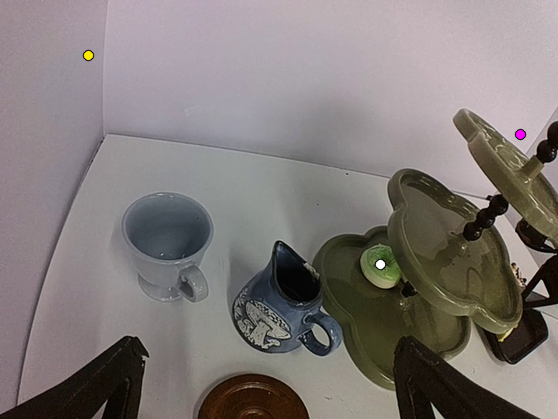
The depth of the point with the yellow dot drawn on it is 32.8 centimeters.
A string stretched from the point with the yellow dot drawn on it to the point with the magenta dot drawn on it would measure 99.2 centimeters.
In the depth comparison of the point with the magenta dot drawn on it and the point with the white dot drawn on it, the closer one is the point with the white dot drawn on it.
